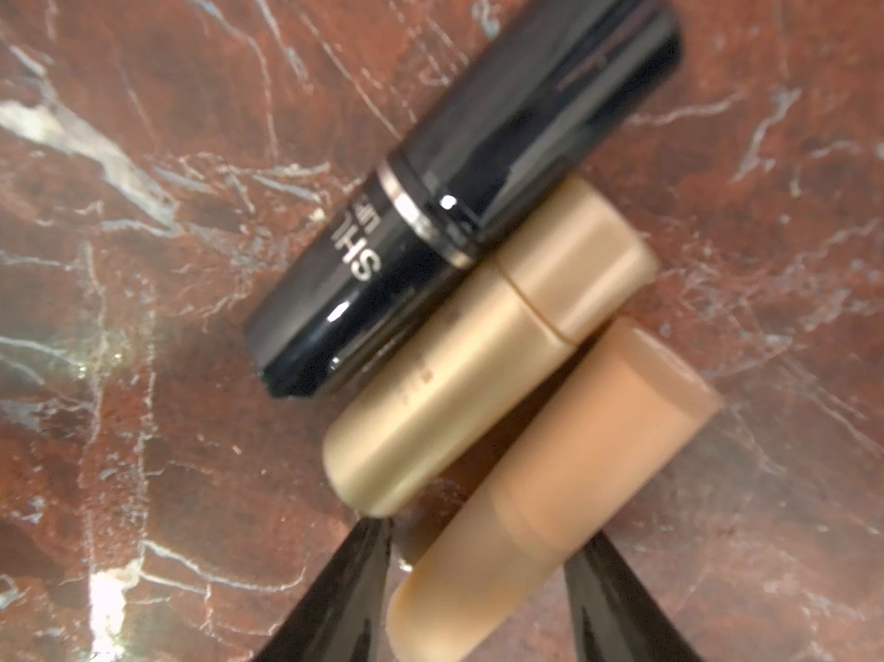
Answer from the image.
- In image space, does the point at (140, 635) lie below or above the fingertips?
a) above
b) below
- b
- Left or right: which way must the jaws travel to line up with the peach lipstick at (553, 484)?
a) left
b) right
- b
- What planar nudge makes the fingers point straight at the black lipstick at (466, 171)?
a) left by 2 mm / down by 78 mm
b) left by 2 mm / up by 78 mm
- b
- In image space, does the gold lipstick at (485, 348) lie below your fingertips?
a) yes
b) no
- b
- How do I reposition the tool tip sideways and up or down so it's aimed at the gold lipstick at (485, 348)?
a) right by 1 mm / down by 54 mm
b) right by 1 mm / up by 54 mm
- b
